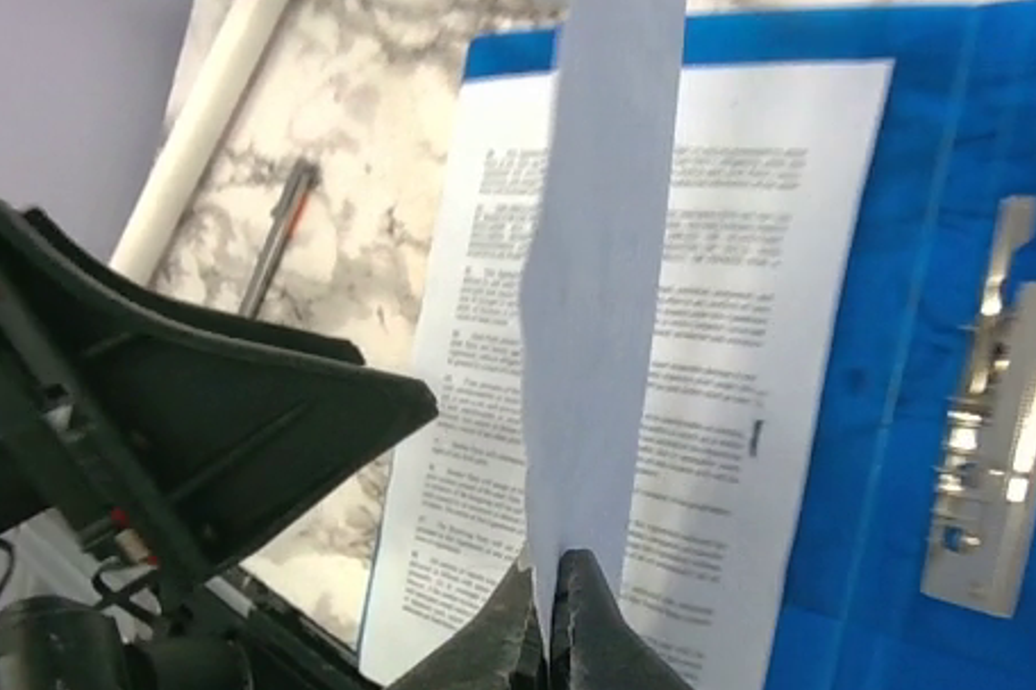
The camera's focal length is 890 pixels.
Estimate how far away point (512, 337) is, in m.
0.41
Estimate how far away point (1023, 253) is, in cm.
29.5
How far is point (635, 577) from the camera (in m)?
0.36
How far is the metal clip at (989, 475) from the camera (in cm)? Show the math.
Actual size ≈ 10.8 cm
Edge pixels: (960, 605), (1034, 282)
Apparent size = √((1034 − 960)² + (605 − 282)²) = 331 px
Depth = focal length × actual size ÷ apparent size = 890 × 10.8 ÷ 331 = 29.0 cm
